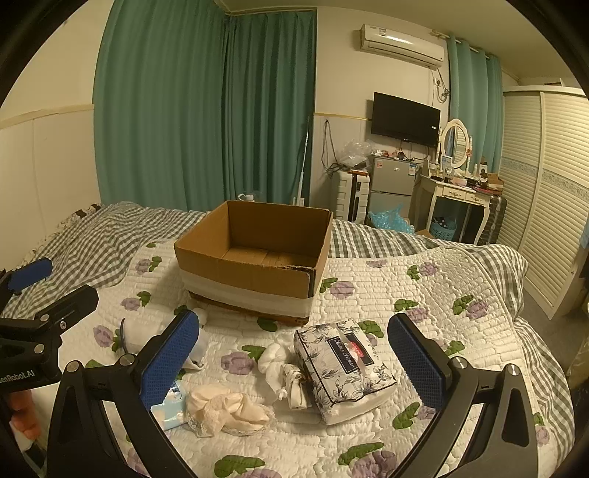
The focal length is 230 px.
In the depth comparison of the surface at (133, 166) and the knotted white cloth at (283, 371), the closer one is the knotted white cloth at (283, 371).
In the depth comparison of the surface at (162, 146) and the floral tissue pack at (344, 370), the closer one is the floral tissue pack at (344, 370).
In the depth comparison of the surface at (293, 138) and the surface at (317, 435), the closer one is the surface at (317, 435).
